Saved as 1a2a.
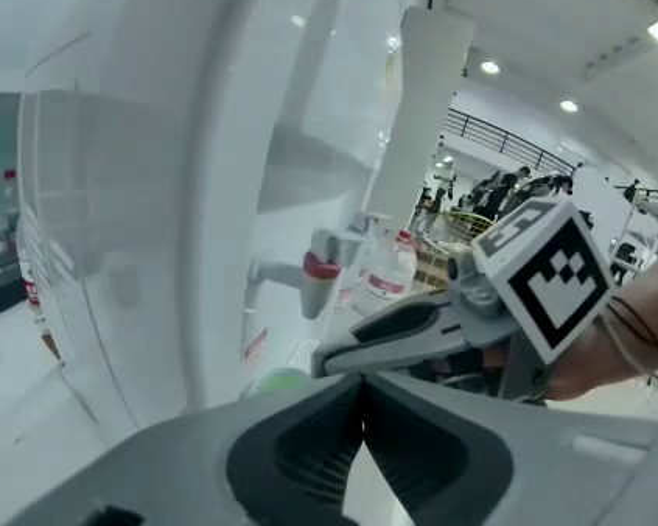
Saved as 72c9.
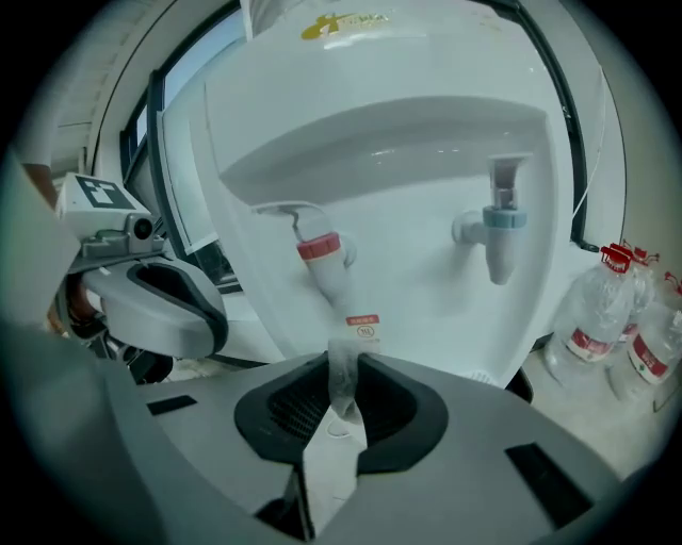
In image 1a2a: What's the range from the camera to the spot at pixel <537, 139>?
Roughly 390.4 cm from the viewpoint.

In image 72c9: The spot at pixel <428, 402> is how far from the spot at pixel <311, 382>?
That's roughly 6.0 cm.

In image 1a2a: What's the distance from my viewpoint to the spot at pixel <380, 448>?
The depth is 8.5 cm.

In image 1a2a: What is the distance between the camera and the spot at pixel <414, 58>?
Close to 105.6 cm.

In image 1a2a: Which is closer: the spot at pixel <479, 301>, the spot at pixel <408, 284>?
The spot at pixel <479, 301> sits closer.

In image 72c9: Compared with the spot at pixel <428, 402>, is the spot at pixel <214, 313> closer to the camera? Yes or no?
No.

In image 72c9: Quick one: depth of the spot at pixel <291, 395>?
I'd estimate 6.1 cm.

